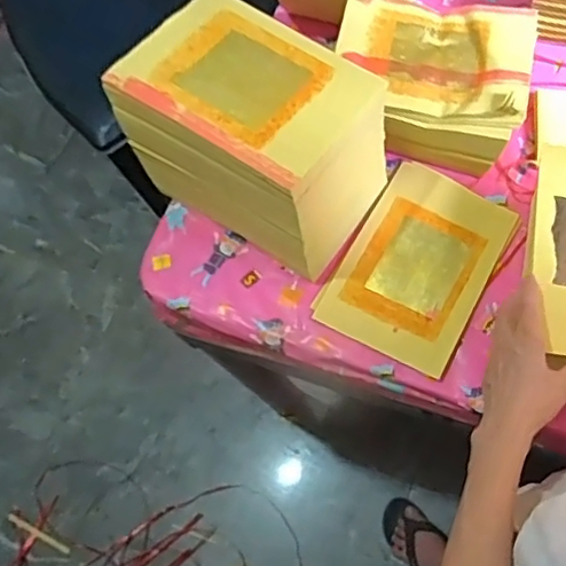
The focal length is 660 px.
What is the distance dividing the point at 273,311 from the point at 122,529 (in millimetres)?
874

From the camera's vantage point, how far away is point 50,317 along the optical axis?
164.9 centimetres

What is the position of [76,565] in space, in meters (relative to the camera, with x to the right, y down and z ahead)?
(-0.391, 0.566, 1.425)

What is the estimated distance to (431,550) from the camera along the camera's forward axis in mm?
1259

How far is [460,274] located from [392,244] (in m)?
0.088

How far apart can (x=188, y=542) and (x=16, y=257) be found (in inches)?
30.86

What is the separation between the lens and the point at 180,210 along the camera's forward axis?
0.851m

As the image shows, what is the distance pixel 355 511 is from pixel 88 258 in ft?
2.818

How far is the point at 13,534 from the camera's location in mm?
1470

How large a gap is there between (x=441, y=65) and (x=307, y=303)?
1.043 feet

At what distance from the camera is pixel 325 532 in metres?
1.371

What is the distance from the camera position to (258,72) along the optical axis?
69.4cm

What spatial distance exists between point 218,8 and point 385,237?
0.978 ft

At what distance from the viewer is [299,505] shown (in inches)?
55.07

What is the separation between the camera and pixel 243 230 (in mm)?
788

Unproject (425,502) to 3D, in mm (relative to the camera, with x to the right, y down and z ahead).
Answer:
(306, 466, 1353)

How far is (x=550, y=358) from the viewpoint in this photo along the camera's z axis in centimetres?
57.2

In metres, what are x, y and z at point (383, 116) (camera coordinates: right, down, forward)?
(0.118, -0.188, 0.748)
